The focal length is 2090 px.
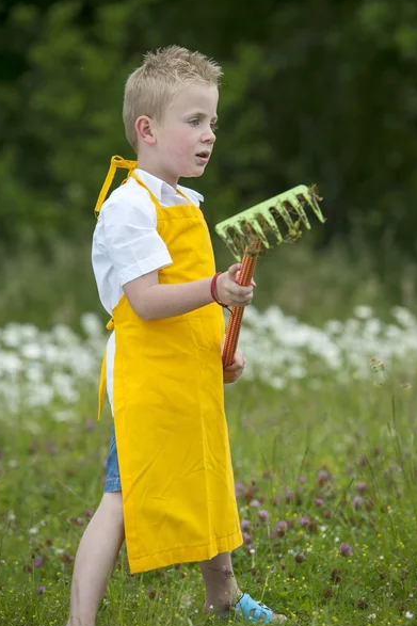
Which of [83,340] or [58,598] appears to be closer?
[58,598]

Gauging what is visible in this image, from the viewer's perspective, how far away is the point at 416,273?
2152 centimetres

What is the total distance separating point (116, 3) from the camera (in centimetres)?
2953

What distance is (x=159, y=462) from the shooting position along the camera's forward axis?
5.91m

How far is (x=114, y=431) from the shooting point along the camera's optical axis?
19.9 ft

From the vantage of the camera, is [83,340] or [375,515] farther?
[83,340]

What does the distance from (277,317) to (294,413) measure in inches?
137

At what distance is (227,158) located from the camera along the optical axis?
28625 mm

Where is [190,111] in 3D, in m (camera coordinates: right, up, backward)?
(-0.05, 0.58, -5.98)

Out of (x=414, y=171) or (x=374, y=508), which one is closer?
(x=374, y=508)

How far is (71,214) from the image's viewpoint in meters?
27.2

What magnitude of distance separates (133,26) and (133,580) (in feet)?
80.7

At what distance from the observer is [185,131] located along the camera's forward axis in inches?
235

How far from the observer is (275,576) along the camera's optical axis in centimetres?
706

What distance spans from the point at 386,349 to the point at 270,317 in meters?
1.03

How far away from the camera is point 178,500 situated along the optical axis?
5.95 m

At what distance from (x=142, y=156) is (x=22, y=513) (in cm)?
308

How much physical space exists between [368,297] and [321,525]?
10308mm

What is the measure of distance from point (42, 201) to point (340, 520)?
67.2ft

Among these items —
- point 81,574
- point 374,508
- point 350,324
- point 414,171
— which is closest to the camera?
point 81,574

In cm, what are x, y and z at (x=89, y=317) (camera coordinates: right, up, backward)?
(-94, -3, -1650)

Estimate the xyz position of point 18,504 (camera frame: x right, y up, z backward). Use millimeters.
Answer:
(-824, -833, -9078)

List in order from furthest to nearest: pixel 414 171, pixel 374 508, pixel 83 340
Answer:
pixel 414 171, pixel 83 340, pixel 374 508
